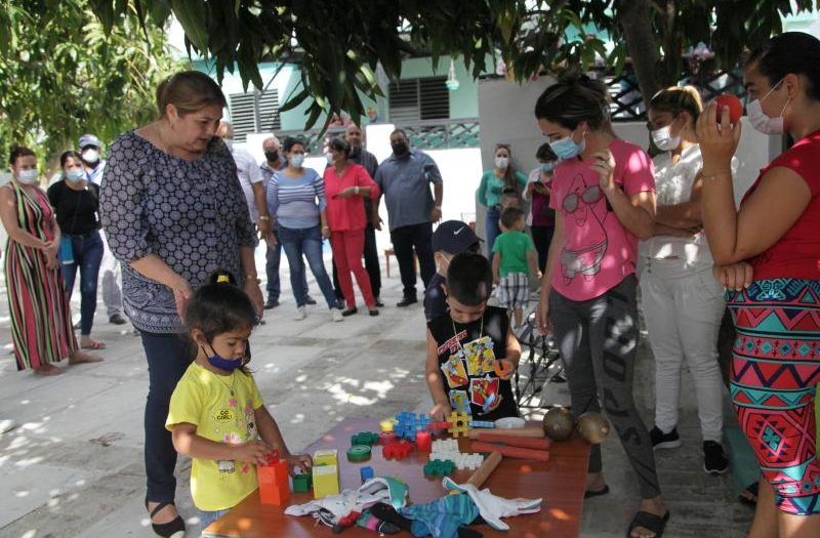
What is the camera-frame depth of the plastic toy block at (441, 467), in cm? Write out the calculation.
Edges: (423, 468), (455, 468)
Real size parallel to the image plane ~ 10.3 cm
Apparent size = 455 - 423 = 32 px
Focal length ~ 730 px
Distance from the camera = focal length * real size / apparent size = 730 * 10.3 / 32 = 235.0 cm
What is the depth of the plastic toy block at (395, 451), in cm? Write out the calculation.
Edges: (382, 449), (413, 449)
Real size parallel to the image plane ~ 10.8 cm
Apparent size = 413 - 382 = 31 px
Distance from the camera = focal length * real size / apparent size = 730 * 10.8 / 31 = 254.3 cm
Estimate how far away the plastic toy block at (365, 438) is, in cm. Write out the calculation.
Edges: (350, 437), (379, 438)
Real size parallel to the image plane ~ 10.8 cm
Apparent size = sqrt((379 - 350)**2 + (438 - 437)**2) = 29 px
Distance from the camera = focal length * real size / apparent size = 730 * 10.8 / 29 = 271.9 cm
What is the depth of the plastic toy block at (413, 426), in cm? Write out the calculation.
Edges: (395, 423), (430, 423)
Real size parallel to the image plane ~ 13.2 cm
Apparent size = 430 - 395 = 35 px
Distance from the camera = focal length * real size / apparent size = 730 * 13.2 / 35 = 275.3 cm
